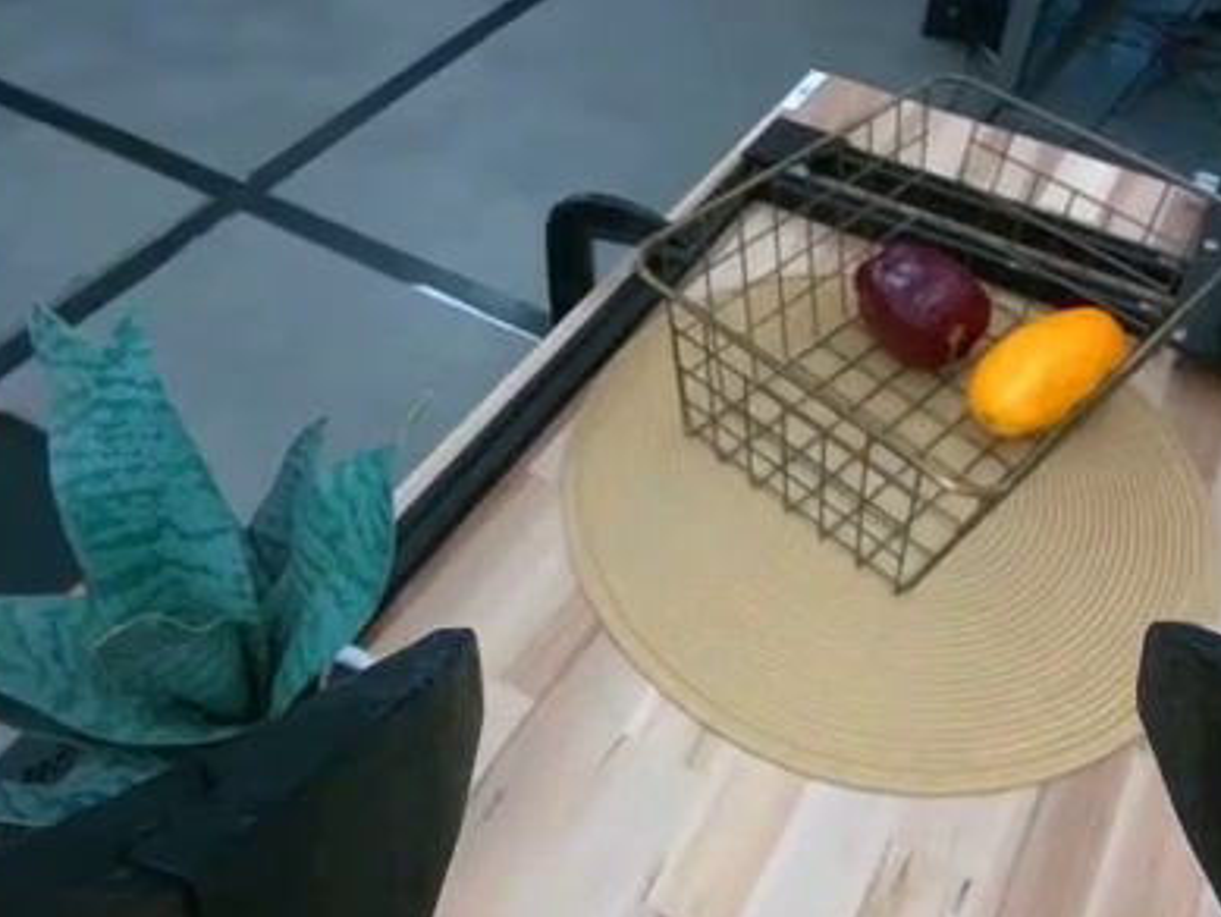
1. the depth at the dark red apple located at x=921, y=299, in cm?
60.3 cm.
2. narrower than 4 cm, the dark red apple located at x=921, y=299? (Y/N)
N.
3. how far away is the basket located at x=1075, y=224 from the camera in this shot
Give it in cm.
72.7 cm.
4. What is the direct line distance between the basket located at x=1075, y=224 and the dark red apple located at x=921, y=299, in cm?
19.9 cm.
